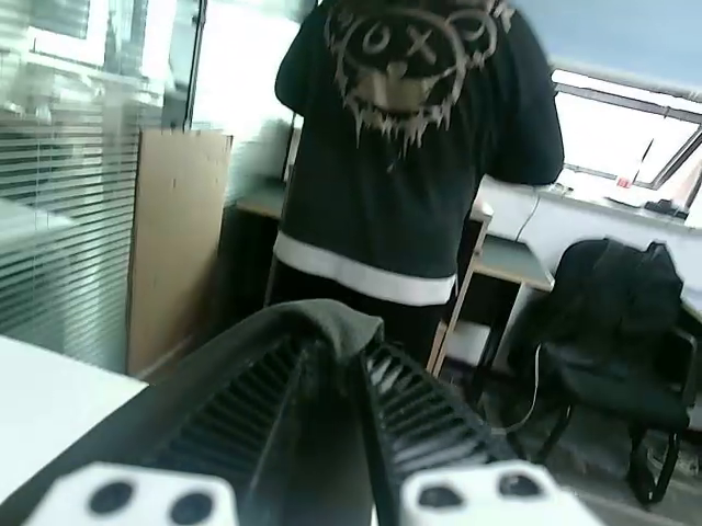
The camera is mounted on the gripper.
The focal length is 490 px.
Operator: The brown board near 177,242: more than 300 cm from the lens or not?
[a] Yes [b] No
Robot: [b] No
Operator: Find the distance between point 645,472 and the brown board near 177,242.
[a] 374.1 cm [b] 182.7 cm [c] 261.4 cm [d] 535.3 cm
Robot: [b] 182.7 cm
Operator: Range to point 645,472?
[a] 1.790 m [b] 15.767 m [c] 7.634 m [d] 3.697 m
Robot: [a] 1.790 m
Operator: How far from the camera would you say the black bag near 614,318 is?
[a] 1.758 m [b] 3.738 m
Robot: [a] 1.758 m
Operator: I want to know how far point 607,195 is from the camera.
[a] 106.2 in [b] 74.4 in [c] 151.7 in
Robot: [b] 74.4 in
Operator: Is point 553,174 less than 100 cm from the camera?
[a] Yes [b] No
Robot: [a] Yes
